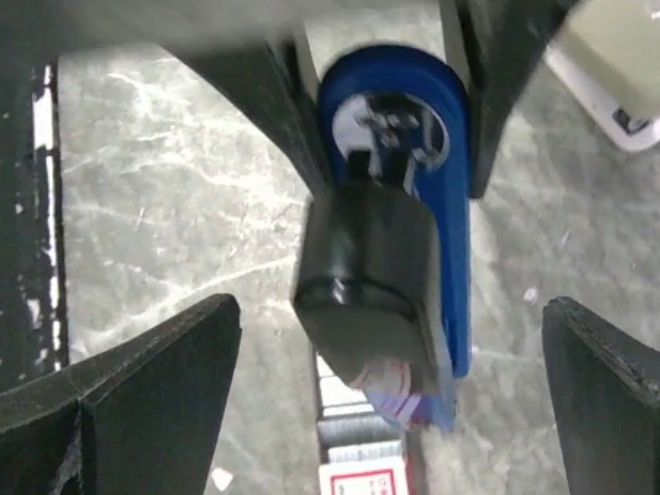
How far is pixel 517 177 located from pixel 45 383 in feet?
0.739

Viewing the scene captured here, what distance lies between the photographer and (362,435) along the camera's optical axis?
0.271 m

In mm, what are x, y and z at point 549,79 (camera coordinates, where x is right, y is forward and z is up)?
(102, 282, 78)

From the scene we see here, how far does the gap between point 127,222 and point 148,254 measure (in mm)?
21

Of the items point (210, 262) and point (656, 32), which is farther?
point (210, 262)

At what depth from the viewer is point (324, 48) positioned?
0.992 feet

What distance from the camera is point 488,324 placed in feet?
0.891

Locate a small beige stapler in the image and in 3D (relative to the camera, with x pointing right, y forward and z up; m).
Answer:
[622,66], at (0.109, 0.222, 0.068)

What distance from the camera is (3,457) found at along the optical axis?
7.0 cm

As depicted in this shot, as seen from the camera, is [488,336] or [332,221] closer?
[332,221]

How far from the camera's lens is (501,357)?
0.878 ft

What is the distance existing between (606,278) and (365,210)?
7.09 inches

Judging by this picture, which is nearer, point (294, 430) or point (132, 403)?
point (132, 403)

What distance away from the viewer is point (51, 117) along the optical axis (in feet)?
1.171

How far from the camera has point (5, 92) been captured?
36.6 cm

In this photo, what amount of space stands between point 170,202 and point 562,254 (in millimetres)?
192

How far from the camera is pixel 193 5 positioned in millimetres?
91

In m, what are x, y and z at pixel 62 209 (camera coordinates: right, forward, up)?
(-0.136, 0.344, 0.020)
